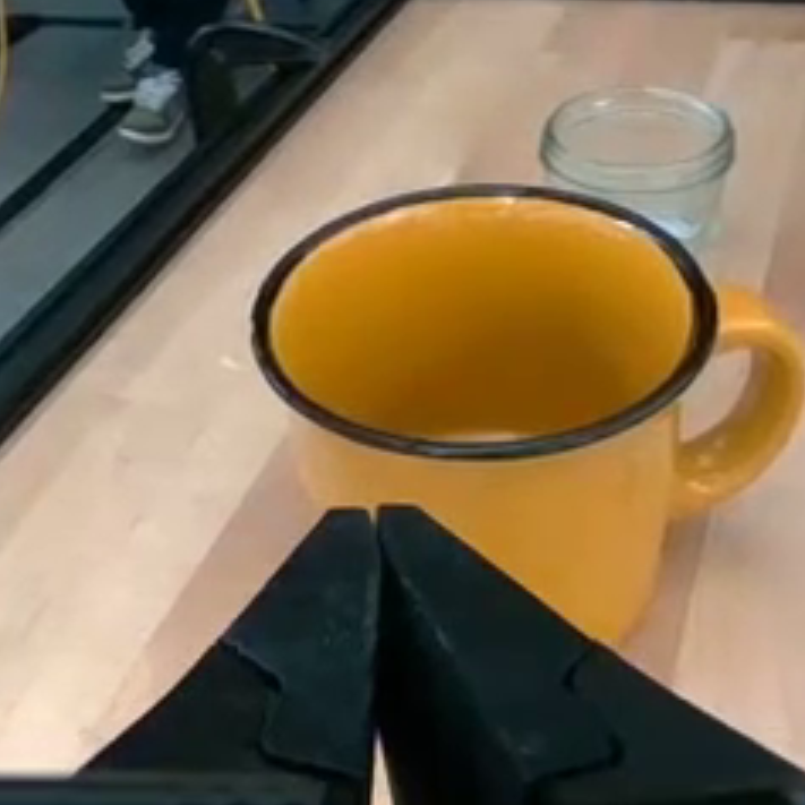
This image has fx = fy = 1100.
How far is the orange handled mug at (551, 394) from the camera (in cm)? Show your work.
True span ≈ 14.4 cm
Edges: (282, 262), (739, 487)
Span in the image = √((739 - 282)² + (487 - 262)²) = 509 px
Distance from the camera = focal length × true span / span in the image = 1100 × 14.4 / 509 = 31.1 cm
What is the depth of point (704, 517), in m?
0.334
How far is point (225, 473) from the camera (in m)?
0.379
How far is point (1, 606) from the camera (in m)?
0.345
